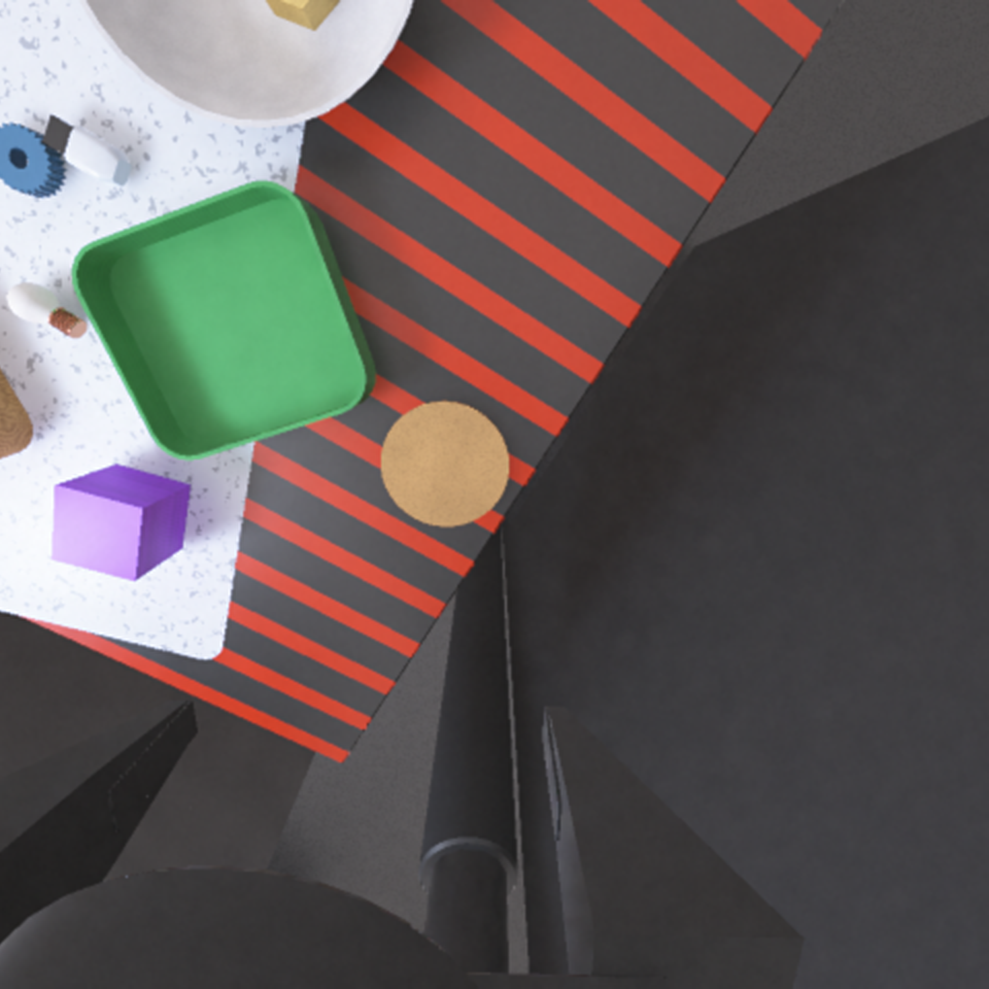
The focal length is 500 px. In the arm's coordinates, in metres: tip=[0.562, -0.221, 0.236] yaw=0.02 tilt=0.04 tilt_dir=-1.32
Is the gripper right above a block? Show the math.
Block: pixel (118, 522)
Spot straight below the gripper: (440, 494)
Gap right in the image ≈ -0.195 m
Gap up in the image ≈ -0.006 m
Image right, in the arm's axes = (cos(yaw), sin(yaw)) = (cos(0.02), sin(0.02)) = (1.000, 0.020)
Image up, in the arm's axes = (-sin(yaw), cos(yaw)) = (-0.020, 1.000)
Move = gap right × image right + gap up × image up = -0.195 × (1.000, 0.020) + (-0.006) × (-0.020, 1.000) = (-0.195, -0.010) m
Target = tip + move = (0.562, -0.221) + (-0.195, -0.010) = (0.367, -0.231) m
Length of the move = √((-0.195)² + (-0.010)²) = 0.195 m
Lined up (within 0.02 m)? 0.195 ≥ 0.02, so no
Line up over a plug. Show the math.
Plug: pixel (87, 151)
Spot straight below the gripper: (440, 494)
Gap right in the image ≈ -0.195 m
Gap up in the image ≈ 0.203 m
Image right, in the arm's axes = (cos(yaw), sin(yaw)) = (cos(0.02), sin(0.02)) = (1.000, 0.020)
Image up, in the arm's axes = (-sin(yaw), cos(yaw)) = (-0.020, 1.000)
Move = gap right × image right + gap up × image up = -0.195 × (1.000, 0.020) + 0.203 × (-0.020, 1.000) = (-0.199, 0.199) m
Target = tip + move = (0.562, -0.221) + (-0.199, 0.199) = (0.363, -0.022) m
Length of the move = √((-0.199)² + 0.199²) = 0.281 m
Already lined up (within 0.02 m)? 0.281 ≥ 0.02, so no
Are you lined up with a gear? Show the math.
Gear: pixel (15, 155)
Spot straight below the gripper: (440, 494)
Gap right in the image ≈ -0.244 m
Gap up in the image ≈ 0.203 m
Image right, in the arm's axes = (cos(yaw), sin(yaw)) = (cos(0.02), sin(0.02)) = (1.000, 0.020)
Image up, in the arm's axes = (-sin(yaw), cos(yaw)) = (-0.020, 1.000)
Move = gap right × image right + gap up × image up = -0.244 × (1.000, 0.020) + 0.203 × (-0.020, 1.000) = (-0.248, 0.198) m
Target = tip + move = (0.562, -0.221) + (-0.248, 0.198) = (0.314, -0.023) m
Length of the move = √((-0.248)² + 0.198²) = 0.317 m
Lined up (within 0.02 m)? 0.317 ≥ 0.02, so no
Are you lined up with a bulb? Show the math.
Bulb: pixel (44, 310)
Spot straight below the gripper: (440, 494)
Gap right in the image ≈ -0.239 m
Gap up in the image ≈ 0.119 m
Image right, in the arm's axes = (cos(yaw), sin(yaw)) = (cos(0.02), sin(0.02)) = (1.000, 0.020)
Image up, in the arm's axes = (-sin(yaw), cos(yaw)) = (-0.020, 1.000)
Move = gap right × image right + gap up × image up = -0.239 × (1.000, 0.020) + 0.119 × (-0.020, 1.000) = (-0.241, 0.114) m
Target = tip + move = (0.562, -0.221) + (-0.241, 0.114) = (0.321, -0.107) m
Length of the move = √((-0.241)² + 0.114²) = 0.267 m
Lined up (within 0.02 m)? 0.267 ≥ 0.02, so no
